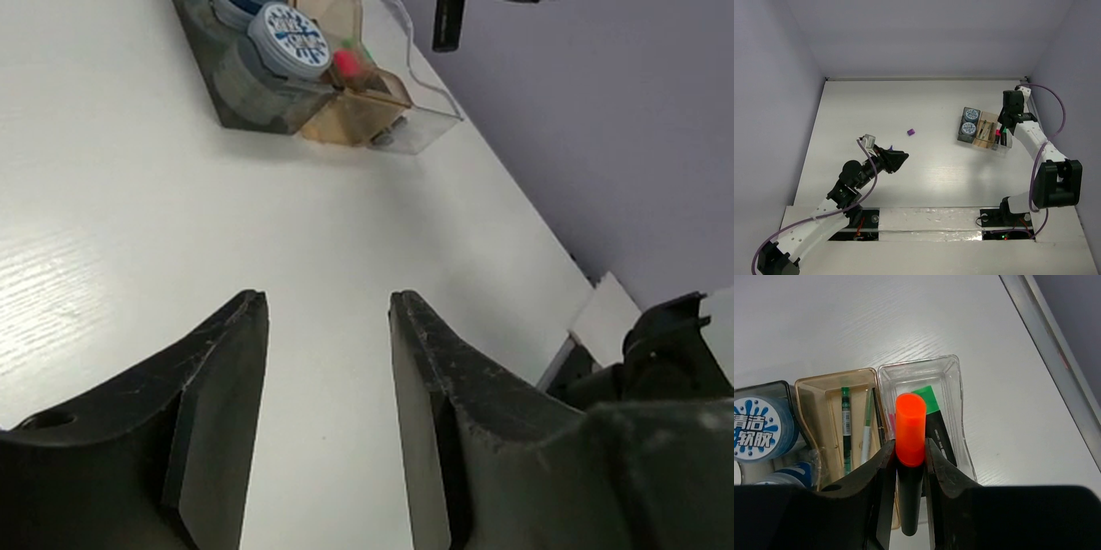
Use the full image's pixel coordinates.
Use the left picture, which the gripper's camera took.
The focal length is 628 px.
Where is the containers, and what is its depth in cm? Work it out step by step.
Location: (301, 55)
Endpoints: (240, 117), (316, 27)
Size in pixels = sqrt((316 - 240)**2 + (117 - 27)**2) = 118 px
Real size ~ 8.9 cm
Depth = focal length * real size / size in pixels = 628 * 8.9 / 118 = 47.4 cm
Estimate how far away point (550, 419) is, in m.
0.070
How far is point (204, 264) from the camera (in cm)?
38.1
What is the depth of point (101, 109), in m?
0.394
